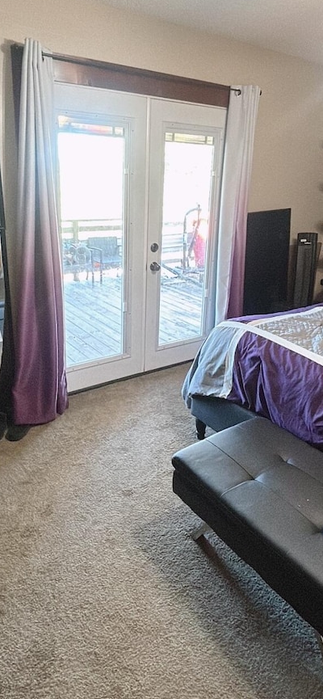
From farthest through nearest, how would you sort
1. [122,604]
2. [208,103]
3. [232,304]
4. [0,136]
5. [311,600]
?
[232,304] → [208,103] → [0,136] → [122,604] → [311,600]

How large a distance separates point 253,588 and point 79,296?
201 centimetres

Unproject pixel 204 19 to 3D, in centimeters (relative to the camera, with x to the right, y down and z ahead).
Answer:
(27, -205, 259)

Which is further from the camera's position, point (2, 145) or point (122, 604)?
point (2, 145)

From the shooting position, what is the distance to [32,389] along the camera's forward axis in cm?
271

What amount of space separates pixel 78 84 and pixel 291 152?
78.3 inches

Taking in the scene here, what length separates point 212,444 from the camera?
6.23ft

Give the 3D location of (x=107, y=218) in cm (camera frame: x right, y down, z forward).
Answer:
(-36, -88, 292)

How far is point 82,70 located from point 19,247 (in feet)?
3.54

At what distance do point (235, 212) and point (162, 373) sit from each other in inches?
53.2

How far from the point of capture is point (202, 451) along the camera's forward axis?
6.11 feet

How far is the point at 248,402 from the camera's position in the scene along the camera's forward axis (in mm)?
2269

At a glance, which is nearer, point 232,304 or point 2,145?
point 2,145

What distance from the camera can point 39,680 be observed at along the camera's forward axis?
1.51m

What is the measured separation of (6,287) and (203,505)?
161 centimetres

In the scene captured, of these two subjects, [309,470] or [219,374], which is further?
[219,374]

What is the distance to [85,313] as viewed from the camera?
3189mm

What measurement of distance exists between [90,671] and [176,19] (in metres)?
3.26

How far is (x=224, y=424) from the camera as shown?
245 cm

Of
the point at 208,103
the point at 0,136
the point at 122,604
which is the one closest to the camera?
the point at 122,604

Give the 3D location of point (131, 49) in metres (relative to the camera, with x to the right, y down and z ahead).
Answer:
(-0.19, -1.84, 2.58)

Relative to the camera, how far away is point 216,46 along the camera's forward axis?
9.51 feet

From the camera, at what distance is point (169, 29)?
8.77ft
